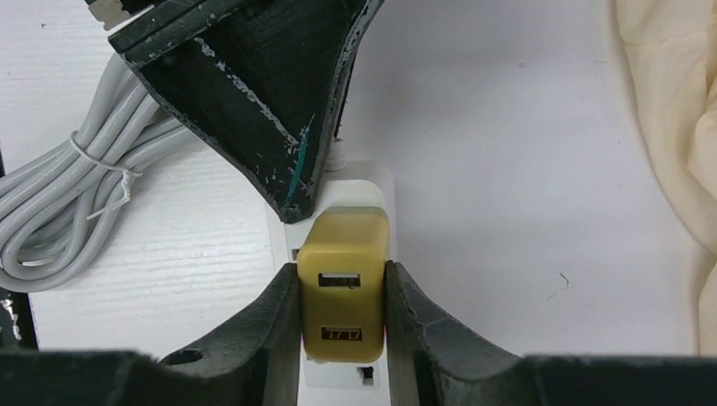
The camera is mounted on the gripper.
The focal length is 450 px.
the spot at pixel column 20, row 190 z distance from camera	0.220 m
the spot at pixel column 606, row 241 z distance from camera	0.261 m
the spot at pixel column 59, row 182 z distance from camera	0.218 m
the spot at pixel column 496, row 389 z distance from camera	0.040 m
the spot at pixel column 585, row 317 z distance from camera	0.266 m
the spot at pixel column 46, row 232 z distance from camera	0.228 m
